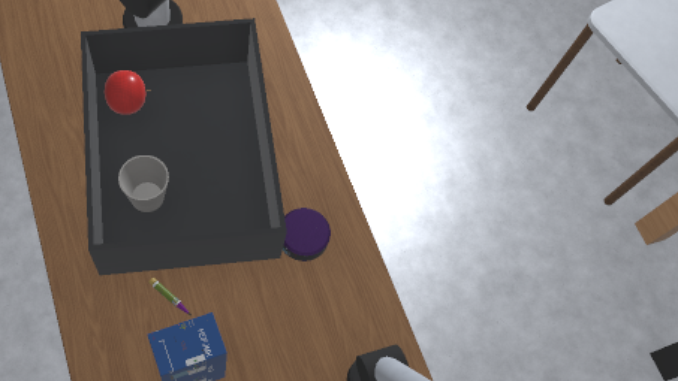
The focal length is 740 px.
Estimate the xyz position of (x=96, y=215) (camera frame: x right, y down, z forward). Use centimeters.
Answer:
(-38.4, 3.9, 113.9)

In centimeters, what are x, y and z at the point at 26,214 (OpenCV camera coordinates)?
(-93.5, 7.0, 212.1)

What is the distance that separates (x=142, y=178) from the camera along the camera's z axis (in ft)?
4.057

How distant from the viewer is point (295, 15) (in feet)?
8.434

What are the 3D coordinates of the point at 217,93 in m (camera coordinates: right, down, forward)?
(-0.223, -0.179, 1.349)

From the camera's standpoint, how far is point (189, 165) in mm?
1280

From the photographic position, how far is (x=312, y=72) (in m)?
2.483

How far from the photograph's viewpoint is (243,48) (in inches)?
53.03

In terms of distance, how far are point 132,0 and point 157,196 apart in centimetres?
35.5

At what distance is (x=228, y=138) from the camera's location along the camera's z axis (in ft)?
4.310

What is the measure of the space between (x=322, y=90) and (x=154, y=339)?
1.588m

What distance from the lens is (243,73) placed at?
1375 millimetres

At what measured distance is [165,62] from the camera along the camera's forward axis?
1337mm

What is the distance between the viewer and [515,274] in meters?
2.290
